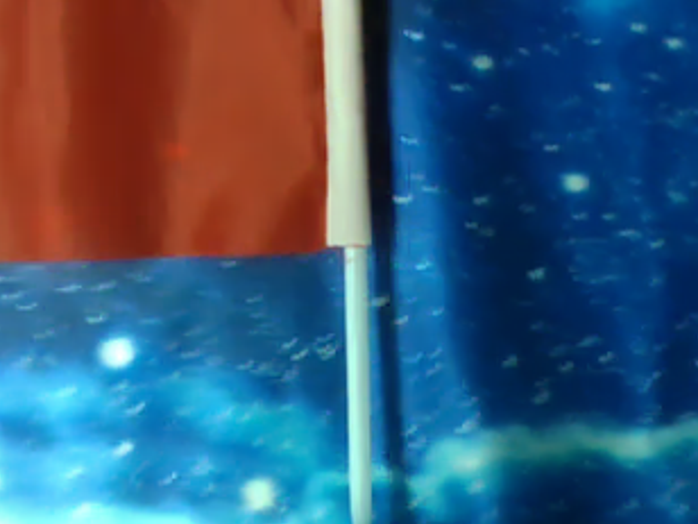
Camera-to-spot at pixel (96, 320) range (centimetres)?
=> 27.7 centimetres
At what distance from the camera does the spot at pixel (474, 282) appear (centimetres)?
=> 26.3 centimetres
How far away from the viewer does the spot at pixel (230, 62) sit (centimetres)?
=> 26.7 centimetres
What's the spatial distance between the spot at pixel (311, 318) and the spot at pixel (14, 21) (centimetres)?
=> 11.1 centimetres
Taking depth into account, what's the distance between the spot at pixel (230, 62) and the spot at pixel (474, 282) (centimetres)?
=> 8.5 centimetres
Give the depth of the spot at pixel (14, 21) relative to the camera. Use centimetres.
=> 27.3 centimetres
